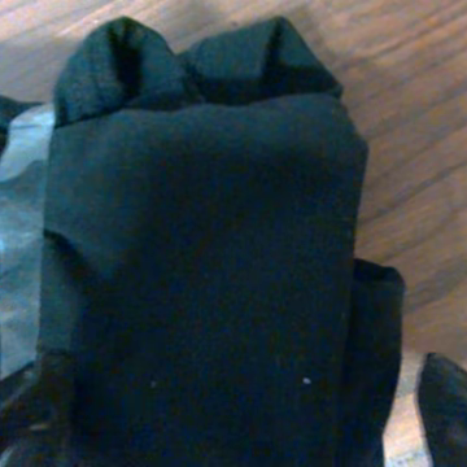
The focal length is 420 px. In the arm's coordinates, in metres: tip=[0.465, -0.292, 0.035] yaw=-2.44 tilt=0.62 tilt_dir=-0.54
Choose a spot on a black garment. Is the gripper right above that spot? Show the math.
Black garment: pixel (210, 291)
Spot straight below the gripper: (244, 386)
Offset right in the picture: about -0.007 m
Offset up in the picture: about 0.021 m
Picture right, in the arm's axes = (cos(yaw), sin(yaw)) = (cos(-2.44), sin(-2.44)) = (-0.764, -0.645)
Picture up, in the arm's axes = (-sin(yaw), cos(yaw)) = (0.645, -0.764)
Move = offset right * picture right + offset up * picture up = -0.007 * (-0.764, -0.645) + 0.021 * (0.645, -0.764) = (0.019, -0.012) m
New position = tip + move = (0.465, -0.292) + (0.019, -0.012) = (0.484, -0.304) m
Length of the move = sqrt(0.019^2 + (-0.012)^2) = 0.022 m
Lined up (within 0.02 m)? 0.022 >= 0.02, so no
